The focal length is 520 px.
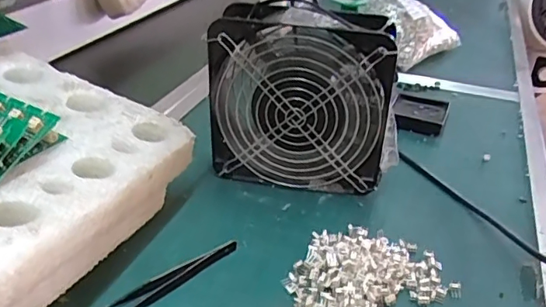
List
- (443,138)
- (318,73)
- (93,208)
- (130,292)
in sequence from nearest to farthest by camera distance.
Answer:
1. (93,208)
2. (130,292)
3. (318,73)
4. (443,138)

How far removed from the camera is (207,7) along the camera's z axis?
0.961 meters

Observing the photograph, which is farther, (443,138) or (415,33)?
(415,33)

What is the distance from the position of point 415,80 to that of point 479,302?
0.399m

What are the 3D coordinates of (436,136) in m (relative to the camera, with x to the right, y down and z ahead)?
(0.178, -0.018, 0.555)

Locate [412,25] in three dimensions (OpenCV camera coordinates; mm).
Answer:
(198, -182, 736)

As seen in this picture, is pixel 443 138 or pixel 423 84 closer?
pixel 443 138

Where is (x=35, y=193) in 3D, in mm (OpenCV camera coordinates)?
(-140, 24, 310)

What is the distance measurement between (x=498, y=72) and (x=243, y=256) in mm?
590

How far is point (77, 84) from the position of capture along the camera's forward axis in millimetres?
435

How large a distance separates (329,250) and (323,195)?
0.281 feet

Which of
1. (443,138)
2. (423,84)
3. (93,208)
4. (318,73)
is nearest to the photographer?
(93,208)

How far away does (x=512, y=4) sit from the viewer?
1218mm

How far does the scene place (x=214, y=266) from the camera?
376 mm

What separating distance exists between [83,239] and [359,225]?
8.47 inches

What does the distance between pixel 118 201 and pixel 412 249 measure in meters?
0.222

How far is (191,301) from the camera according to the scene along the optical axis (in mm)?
345

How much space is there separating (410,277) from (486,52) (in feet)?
1.972

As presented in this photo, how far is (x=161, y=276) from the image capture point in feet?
1.185

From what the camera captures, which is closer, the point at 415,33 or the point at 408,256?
the point at 408,256

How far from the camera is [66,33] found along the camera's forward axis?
684mm

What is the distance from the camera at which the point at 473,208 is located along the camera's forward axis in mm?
444

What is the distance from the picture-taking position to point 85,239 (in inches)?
12.51
